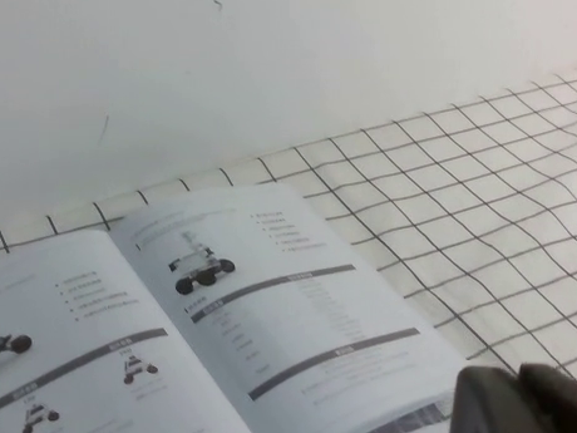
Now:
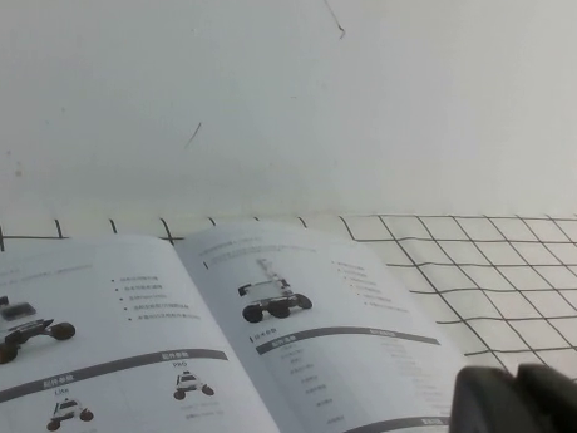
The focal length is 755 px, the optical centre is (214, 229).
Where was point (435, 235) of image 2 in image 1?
[348, 154]
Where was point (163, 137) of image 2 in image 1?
[76, 135]
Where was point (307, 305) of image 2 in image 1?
[231, 268]
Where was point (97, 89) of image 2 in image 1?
[2, 113]
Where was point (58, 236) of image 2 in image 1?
[2, 246]
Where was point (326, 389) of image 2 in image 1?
[253, 343]
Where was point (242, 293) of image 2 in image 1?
[173, 268]
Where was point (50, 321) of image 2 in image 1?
[9, 337]
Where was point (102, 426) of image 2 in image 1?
[67, 422]
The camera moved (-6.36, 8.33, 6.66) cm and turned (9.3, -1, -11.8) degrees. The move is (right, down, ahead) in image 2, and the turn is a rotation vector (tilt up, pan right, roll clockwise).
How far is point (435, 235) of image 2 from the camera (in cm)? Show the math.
Match in image 1: (348, 154)
Lens distortion: small
With the camera's turn undone = (348, 154) rotated by (-9.3, 1, 11.8) degrees = (362, 306)
Parallax in x = 362 - 435 = -73 px
Pixels from centre = 362 - 214 = 148 px
Depth = (focal length · move right - pixels from centre · move ahead) / parallax = (755 · (-6.36) - 148 · 6.66) / (-73) = (-4801.8 - 985.68) / (-73) = -5787.48 / (-73) = 79.3 cm
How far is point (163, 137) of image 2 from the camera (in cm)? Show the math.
Match in image 1: (76, 135)
Lens distortion: small
With the camera's turn undone = (76, 135) rotated by (-9.3, 1, 11.8) degrees = (100, 233)
Parallax in y = 233 - 137 = 96 px
Pixels from centre = 233 - 229 = 4 px
Depth = (focal length · move down - pixels from centre · move ahead) / parallax = (755 · 8.33 - 4 · 6.66) / 96 = (6289.15 - 26.64) / 96 = 6262.51 / 96 = 65.2 cm
